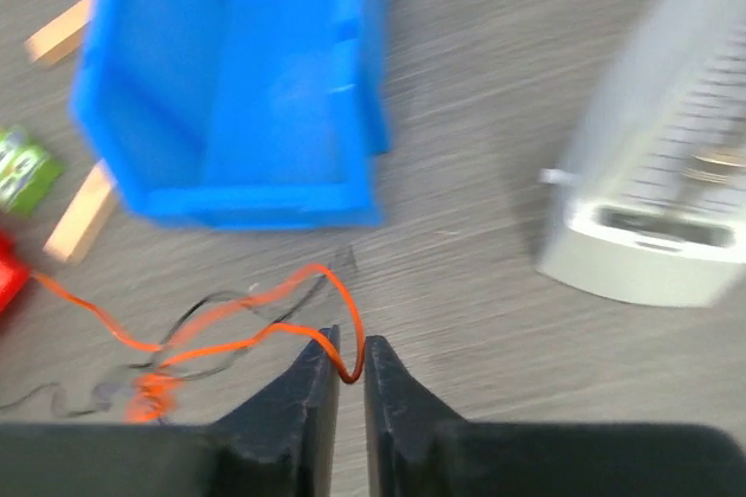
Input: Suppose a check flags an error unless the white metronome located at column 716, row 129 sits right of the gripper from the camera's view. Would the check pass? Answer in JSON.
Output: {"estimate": "yes"}
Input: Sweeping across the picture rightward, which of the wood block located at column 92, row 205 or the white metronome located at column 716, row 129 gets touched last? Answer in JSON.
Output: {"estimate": "the white metronome"}
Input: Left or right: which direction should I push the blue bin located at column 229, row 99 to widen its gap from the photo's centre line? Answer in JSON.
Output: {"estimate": "left"}
